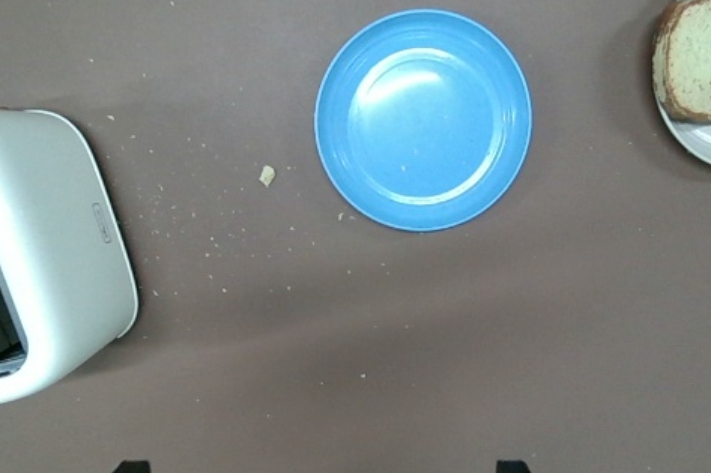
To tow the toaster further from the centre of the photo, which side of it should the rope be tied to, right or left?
left
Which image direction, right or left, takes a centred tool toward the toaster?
left
